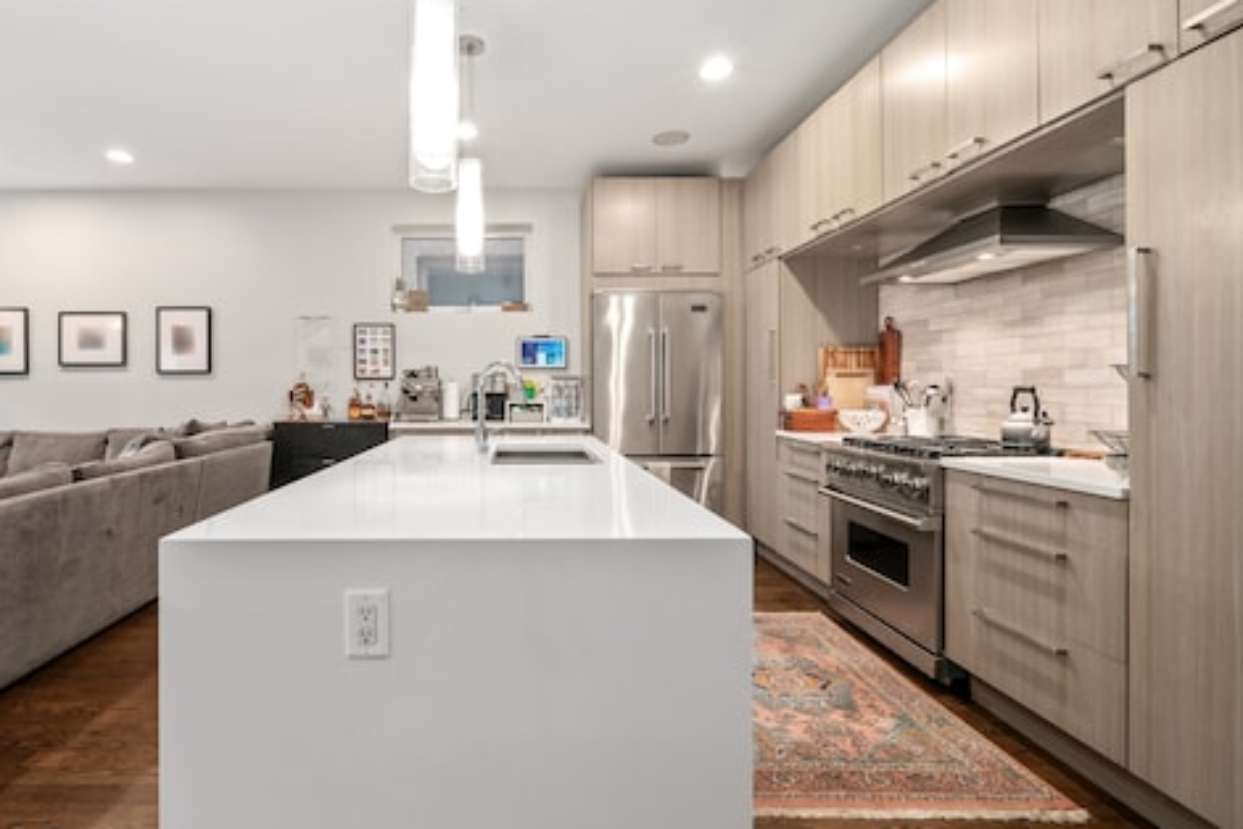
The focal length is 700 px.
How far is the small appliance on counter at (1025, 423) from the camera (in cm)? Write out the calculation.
Edges: (1025, 384), (1025, 450)
Physical size ≈ 25.1 cm
Apparent size = 450 − 384 = 66 px
Depth = focal length × physical size / apparent size = 700 × 25.1 / 66 = 266.2 cm
